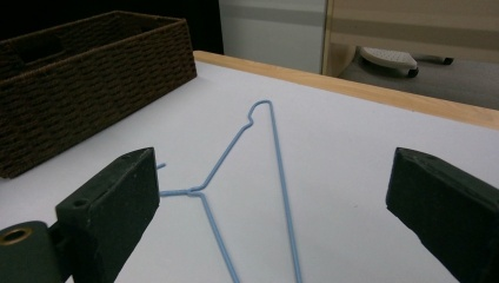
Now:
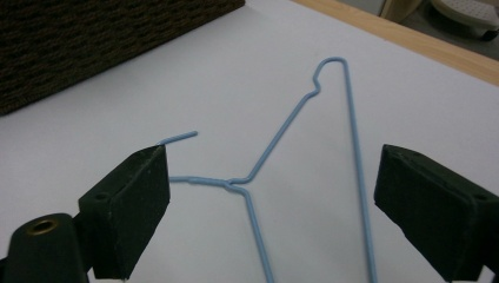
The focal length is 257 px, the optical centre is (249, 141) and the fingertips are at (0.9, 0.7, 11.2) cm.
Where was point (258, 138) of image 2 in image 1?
[209, 160]
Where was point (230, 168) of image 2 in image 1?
[190, 182]
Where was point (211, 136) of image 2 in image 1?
[175, 164]
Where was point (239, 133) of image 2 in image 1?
[196, 159]
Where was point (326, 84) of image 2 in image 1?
[257, 118]
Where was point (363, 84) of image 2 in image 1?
[283, 114]
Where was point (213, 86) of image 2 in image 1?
[175, 133]
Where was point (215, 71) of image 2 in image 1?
[176, 123]
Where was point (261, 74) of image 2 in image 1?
[210, 119]
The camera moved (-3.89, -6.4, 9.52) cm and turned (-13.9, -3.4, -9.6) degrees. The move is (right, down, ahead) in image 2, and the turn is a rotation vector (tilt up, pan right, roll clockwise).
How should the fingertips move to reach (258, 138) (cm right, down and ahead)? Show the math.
Same point in image 1: (209, 160)
Lens distortion: small
Without the rotation = (209, 160) rotated by (13.9, 3.4, 9.6) degrees = (227, 92)
Disparity in y = 92 - 138 = -46 px
Pixels from centre = 92 - 141 = -49 px
Depth = (focal length × move down - pixels from centre × move ahead) / disparity = (257 × (-6.4) - (-49) × 9.52) / (-46) = (-1644.8 - (-466.48)) / (-46) = -1178.32 / (-46) = 25.6 cm
Right of the camera = (x - centre x) × depth / focal length = (258 - 249) × 25.6 / 257 = 0.9 cm
Down from the camera = (y - centre y) × depth / focal length = (138 - 141) × 25.6 / 257 = -0.3 cm
From the fingertips = (right, down, depth) - fingertips = (0.9, -0.3, 25.6) - (0.9, 0.7, 11.2) = (0.0, -1.0, 14.4) cm
Between the fingers? no
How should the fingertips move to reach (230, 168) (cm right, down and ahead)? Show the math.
Same point in image 1: (190, 182)
Lens distortion: small
Without the rotation = (190, 182) rotated by (13.9, 3.4, 9.6) degrees = (205, 110)
Disparity in y = 110 - 168 = -58 px
Pixels from centre = 110 - 141 = -31 px
Depth = (focal length × move down - pixels from centre × move ahead) / disparity = (257 × (-6.4) - (-31) × 9.52) / (-58) = (-1644.8 - (-295.12)) / (-58) = -1349.68 / (-58) = 23.3 cm
Right of the camera = (x - centre x) × depth / focal length = (230 - 249) × 23.3 / 257 = -1.7 cm
Down from the camera = (y - centre y) × depth / focal length = (168 - 141) × 23.3 / 257 = 2.4 cm
From the fingertips = (right, down, depth) - fingertips = (-1.7, 2.4, 23.3) - (0.9, 0.7, 11.2) = (-2.6, 1.7, 12.1) cm
Between the fingers? no
